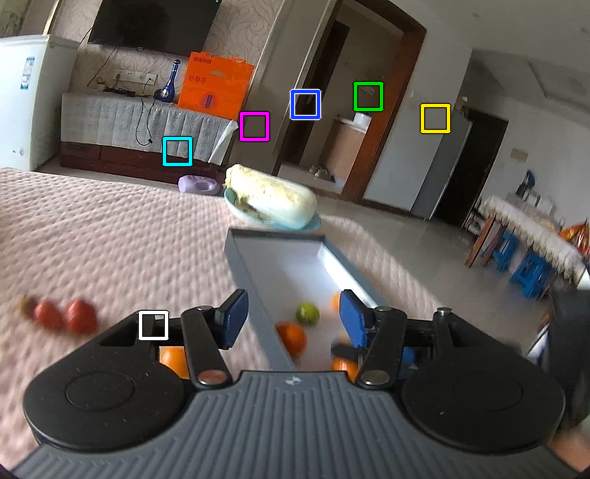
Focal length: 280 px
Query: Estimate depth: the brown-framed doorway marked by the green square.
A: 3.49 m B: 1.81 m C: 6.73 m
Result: A
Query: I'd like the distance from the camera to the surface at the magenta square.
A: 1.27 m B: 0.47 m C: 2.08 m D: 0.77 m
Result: C
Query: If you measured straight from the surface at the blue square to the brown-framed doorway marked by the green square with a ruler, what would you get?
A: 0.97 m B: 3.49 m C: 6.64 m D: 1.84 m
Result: A
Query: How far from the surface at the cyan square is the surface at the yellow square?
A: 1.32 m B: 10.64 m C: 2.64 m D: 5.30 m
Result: C
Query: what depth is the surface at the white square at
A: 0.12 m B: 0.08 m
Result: B
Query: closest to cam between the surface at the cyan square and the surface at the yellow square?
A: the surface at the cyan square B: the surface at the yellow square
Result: A
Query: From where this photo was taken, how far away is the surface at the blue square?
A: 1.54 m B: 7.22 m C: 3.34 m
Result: C
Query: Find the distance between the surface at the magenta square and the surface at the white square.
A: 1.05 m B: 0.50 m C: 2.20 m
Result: C
